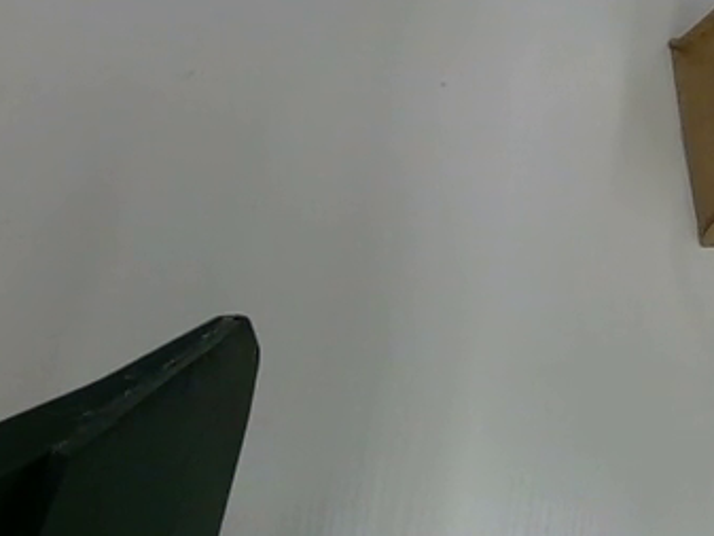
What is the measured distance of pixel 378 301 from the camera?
0.42m

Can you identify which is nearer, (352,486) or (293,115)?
(352,486)

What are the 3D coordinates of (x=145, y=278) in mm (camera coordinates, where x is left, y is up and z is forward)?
(97, -4, 405)

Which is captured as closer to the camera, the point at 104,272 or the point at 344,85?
the point at 104,272

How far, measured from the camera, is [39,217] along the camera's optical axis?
0.41 metres

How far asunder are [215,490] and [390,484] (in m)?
0.28

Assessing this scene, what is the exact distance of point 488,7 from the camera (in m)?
0.48

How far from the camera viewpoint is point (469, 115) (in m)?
0.46

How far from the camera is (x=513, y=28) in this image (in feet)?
1.58

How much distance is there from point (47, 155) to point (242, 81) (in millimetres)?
100

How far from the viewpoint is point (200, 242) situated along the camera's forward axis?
0.41 metres

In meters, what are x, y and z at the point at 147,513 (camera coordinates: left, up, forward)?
(0.026, -0.031, 0.111)

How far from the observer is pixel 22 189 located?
407 millimetres

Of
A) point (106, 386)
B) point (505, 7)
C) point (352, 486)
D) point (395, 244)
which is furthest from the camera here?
point (505, 7)

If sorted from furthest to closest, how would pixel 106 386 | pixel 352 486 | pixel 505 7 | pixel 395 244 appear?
pixel 505 7, pixel 395 244, pixel 352 486, pixel 106 386

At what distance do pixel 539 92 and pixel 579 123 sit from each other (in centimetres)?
3.0

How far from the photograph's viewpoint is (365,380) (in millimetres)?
410

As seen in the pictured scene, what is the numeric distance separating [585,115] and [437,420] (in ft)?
0.66

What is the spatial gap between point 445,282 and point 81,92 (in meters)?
0.20

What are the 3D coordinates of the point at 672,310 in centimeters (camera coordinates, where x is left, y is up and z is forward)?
(-17.9, -2.5, 45.1)

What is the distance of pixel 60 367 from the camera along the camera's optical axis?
389 millimetres

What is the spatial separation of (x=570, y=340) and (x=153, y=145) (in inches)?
9.28

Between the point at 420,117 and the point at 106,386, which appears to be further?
the point at 420,117
